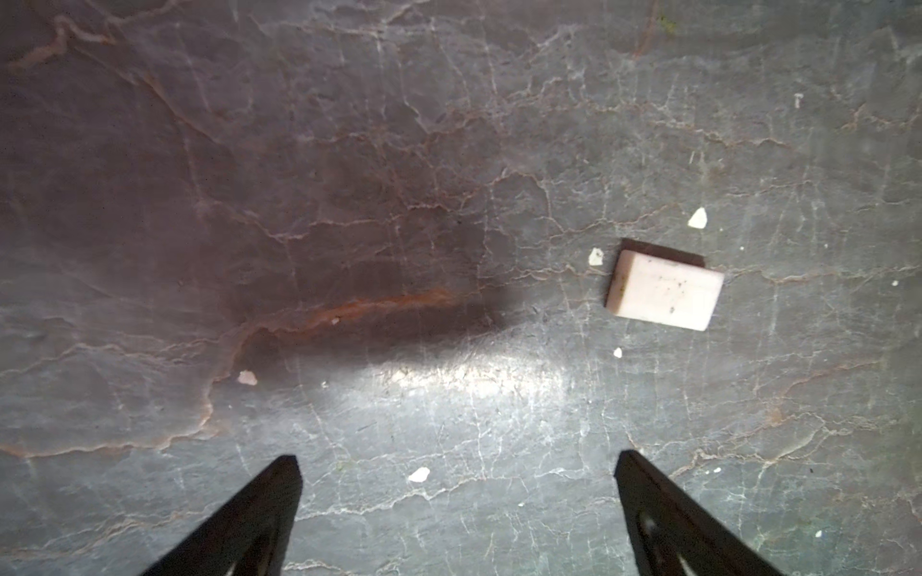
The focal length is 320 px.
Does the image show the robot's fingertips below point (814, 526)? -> No.
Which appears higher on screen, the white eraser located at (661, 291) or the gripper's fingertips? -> The white eraser located at (661, 291).
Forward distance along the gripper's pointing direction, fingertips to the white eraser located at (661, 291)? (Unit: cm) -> 5.4 cm.
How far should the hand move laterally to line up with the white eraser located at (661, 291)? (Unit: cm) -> 8.2 cm right.
